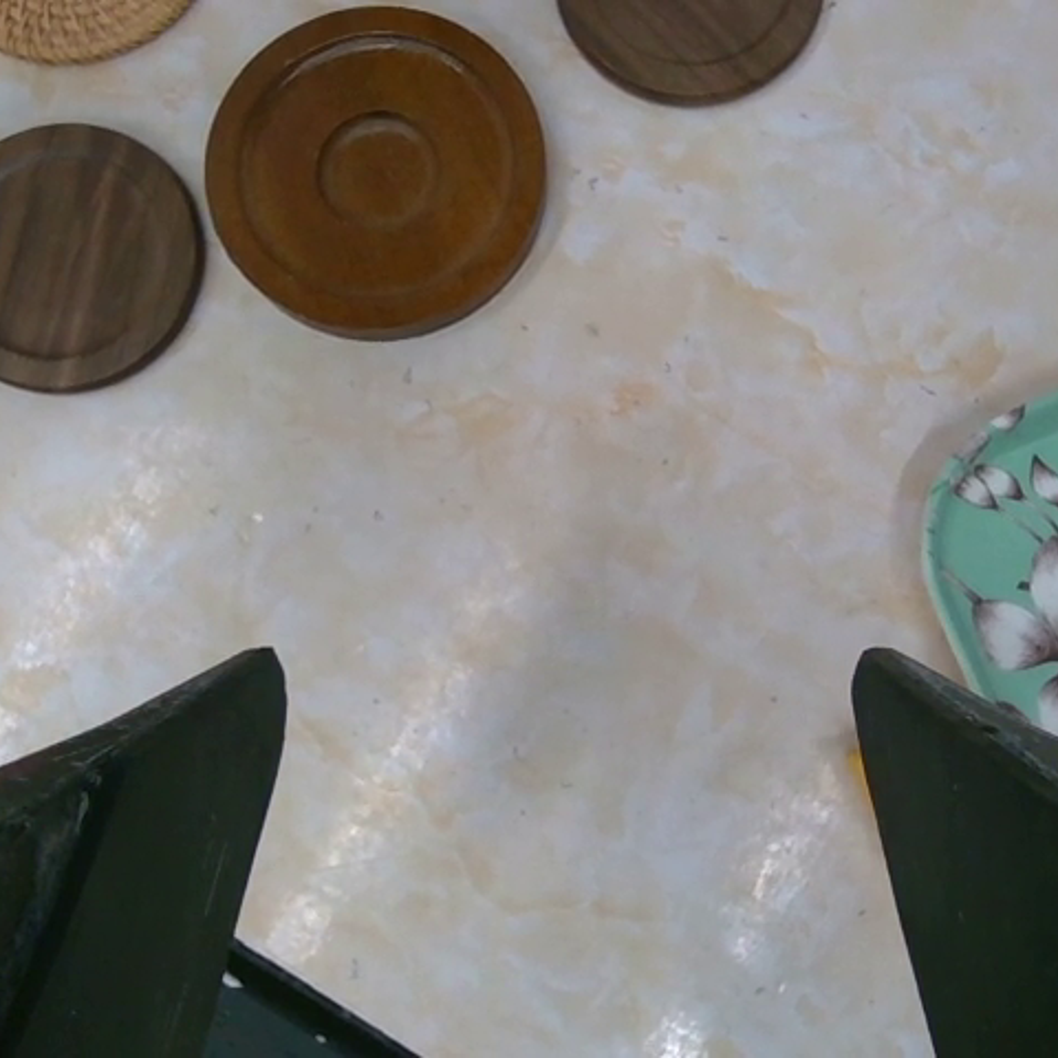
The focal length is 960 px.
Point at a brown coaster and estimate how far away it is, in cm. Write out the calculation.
Pixel: (375, 164)
Edge pixels: (206, 173), (545, 173)
Apparent size = 545 - 206 = 339 px
True size ≈ 10.9 cm
Distance from the camera = focal length * true size / apparent size = 960 * 10.9 / 339 = 30.9 cm
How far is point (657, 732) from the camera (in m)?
0.30
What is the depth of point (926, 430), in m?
0.31
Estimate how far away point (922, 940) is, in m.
0.12
